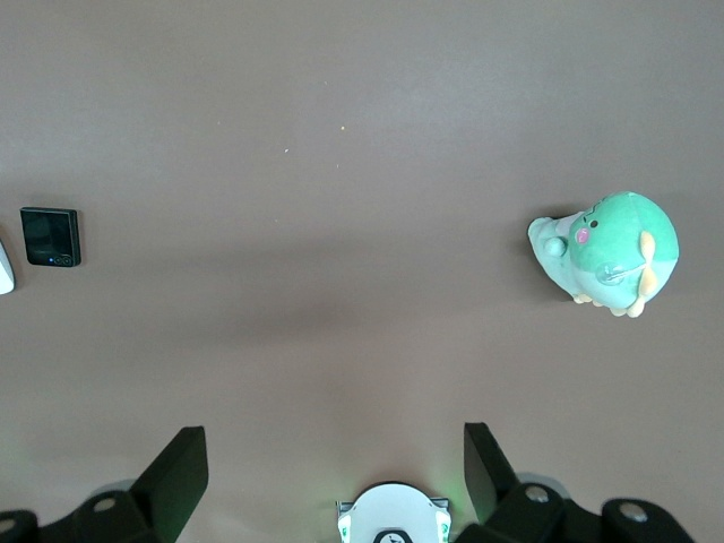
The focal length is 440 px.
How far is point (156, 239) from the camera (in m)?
0.635
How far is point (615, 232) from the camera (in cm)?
43.9
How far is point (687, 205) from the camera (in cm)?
58.7
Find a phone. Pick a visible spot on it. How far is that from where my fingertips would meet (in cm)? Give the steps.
Where the fingertips would meet: pixel (335, 432), depth ~ 16.4 cm
Phone: pixel (51, 235), depth ~ 62.7 cm
Ahead = object depth - fingertip depth = 62.7 - 16.4 = 46.3 cm
Right of the fingertips ~ -44.2 cm
Down from the fingertips ~ -11.4 cm
Distance = sqrt(ahead**2 + right**2 + down**2) = sqrt(46.3**2 + (-44.2)**2 + (-11.4)**2) = 65.0 cm
